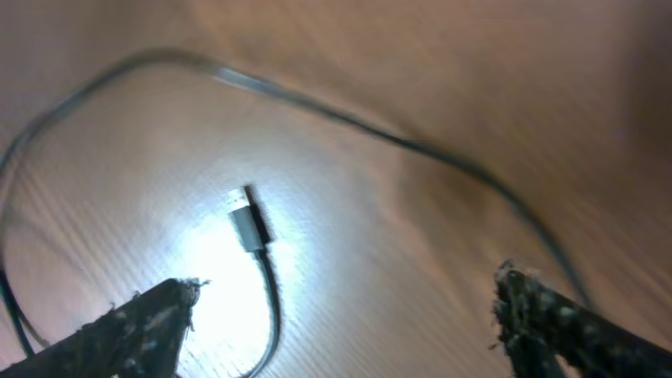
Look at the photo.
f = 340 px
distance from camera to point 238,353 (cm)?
22.3 cm
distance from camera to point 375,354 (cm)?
20.5 cm
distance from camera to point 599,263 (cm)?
17.8 cm
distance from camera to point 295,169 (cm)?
20.9 cm
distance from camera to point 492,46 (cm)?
18.4 cm
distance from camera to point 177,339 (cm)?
10.0 cm
